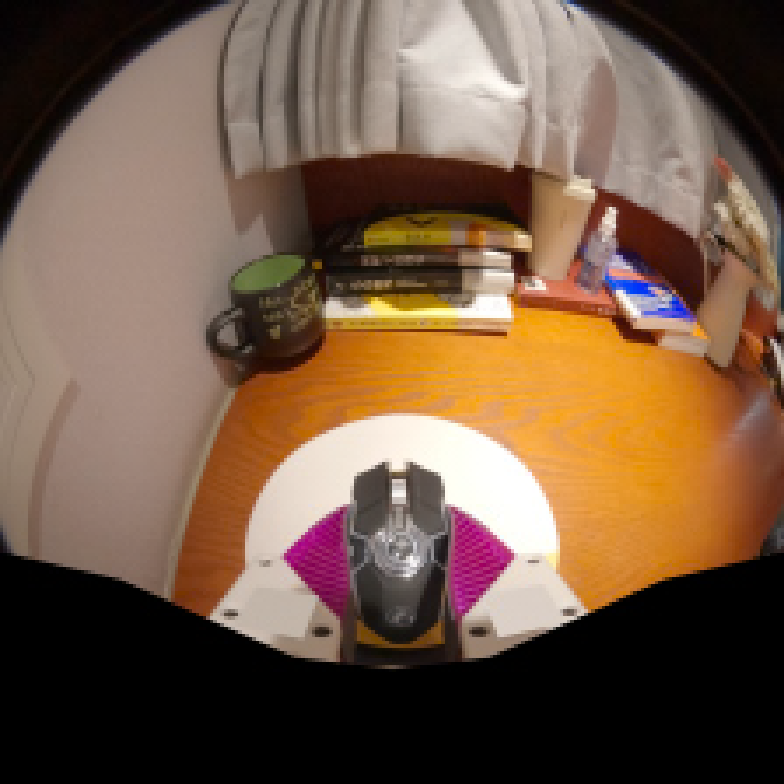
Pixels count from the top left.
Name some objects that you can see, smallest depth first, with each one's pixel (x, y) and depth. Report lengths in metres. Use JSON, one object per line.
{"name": "white round plate", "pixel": [484, 481], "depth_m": 0.219}
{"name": "black mug", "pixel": [278, 299], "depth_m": 0.248}
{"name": "white paper cup", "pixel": [561, 211], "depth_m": 0.287}
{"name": "clear spray bottle", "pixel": [603, 243], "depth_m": 0.290}
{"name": "book", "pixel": [425, 313], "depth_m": 0.326}
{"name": "book", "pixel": [397, 278], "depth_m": 0.331}
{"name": "book", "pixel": [327, 257], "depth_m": 0.339}
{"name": "book", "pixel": [390, 225], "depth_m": 0.341}
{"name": "book", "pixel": [561, 295], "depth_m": 0.347}

